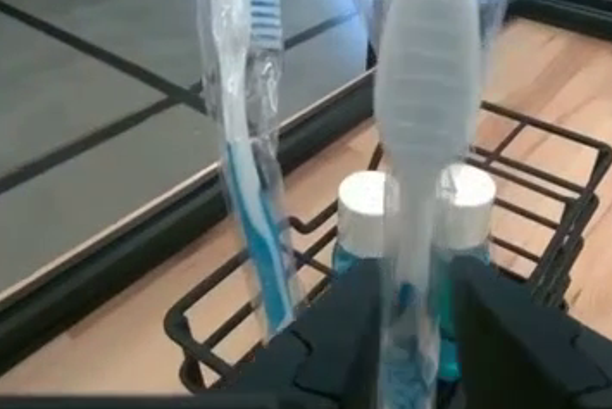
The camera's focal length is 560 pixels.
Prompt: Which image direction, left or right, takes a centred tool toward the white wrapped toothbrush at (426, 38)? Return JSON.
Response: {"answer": "right"}

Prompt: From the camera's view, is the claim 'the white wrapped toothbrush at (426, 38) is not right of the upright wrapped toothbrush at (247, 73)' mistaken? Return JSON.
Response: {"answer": "yes"}

